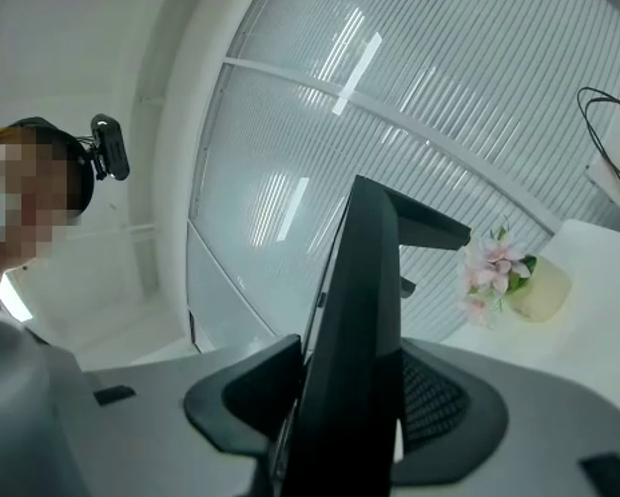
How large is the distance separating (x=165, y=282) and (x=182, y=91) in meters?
2.198

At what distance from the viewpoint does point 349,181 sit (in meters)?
0.591

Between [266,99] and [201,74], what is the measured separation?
2.392ft

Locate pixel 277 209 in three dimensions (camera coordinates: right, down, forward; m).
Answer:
(-0.133, -0.157, 0.807)

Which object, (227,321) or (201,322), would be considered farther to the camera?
(201,322)

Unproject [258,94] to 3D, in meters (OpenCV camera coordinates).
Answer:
(-0.249, -0.672, 0.763)

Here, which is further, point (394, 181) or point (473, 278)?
point (394, 181)

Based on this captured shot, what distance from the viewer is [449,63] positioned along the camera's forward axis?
31.9 cm

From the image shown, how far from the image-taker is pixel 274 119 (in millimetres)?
730

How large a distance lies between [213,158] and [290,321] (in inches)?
38.69

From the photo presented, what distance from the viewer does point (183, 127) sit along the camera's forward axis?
1207 millimetres

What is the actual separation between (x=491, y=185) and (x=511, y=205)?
0.070 meters

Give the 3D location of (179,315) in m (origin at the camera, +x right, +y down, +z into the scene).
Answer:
(-1.595, 0.813, 2.262)

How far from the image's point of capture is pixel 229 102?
0.916 m

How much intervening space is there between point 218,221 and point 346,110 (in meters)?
0.907

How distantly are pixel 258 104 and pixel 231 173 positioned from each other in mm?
354

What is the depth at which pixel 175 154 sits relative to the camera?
1.360 m

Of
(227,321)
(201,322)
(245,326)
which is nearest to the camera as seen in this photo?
(245,326)

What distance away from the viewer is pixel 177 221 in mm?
1532

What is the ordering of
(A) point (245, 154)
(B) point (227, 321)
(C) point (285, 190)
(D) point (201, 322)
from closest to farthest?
(C) point (285, 190) → (A) point (245, 154) → (B) point (227, 321) → (D) point (201, 322)

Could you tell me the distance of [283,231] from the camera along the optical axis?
0.807 metres

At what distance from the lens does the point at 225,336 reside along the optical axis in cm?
144.7

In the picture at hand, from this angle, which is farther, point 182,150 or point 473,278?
point 182,150
